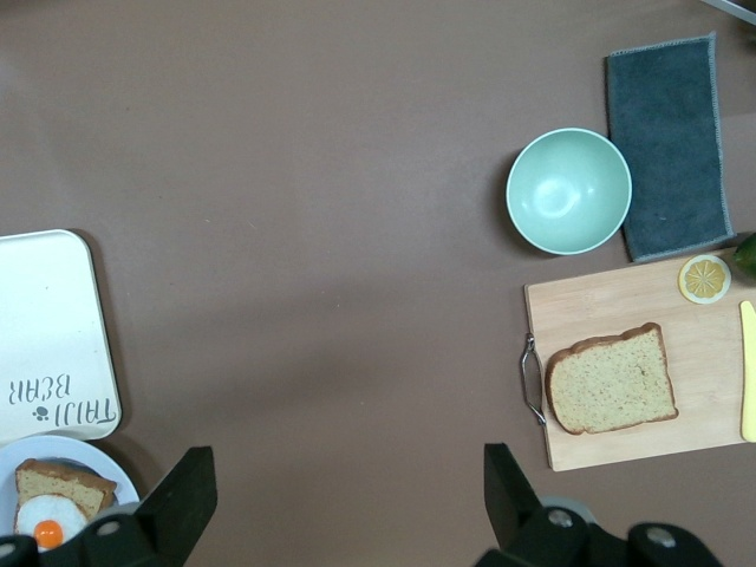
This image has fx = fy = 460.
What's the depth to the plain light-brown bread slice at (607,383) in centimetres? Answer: Around 53.6 cm.
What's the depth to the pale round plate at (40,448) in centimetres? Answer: Around 55.8 cm.
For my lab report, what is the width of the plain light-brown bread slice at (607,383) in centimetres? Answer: It measures about 14.3 cm.
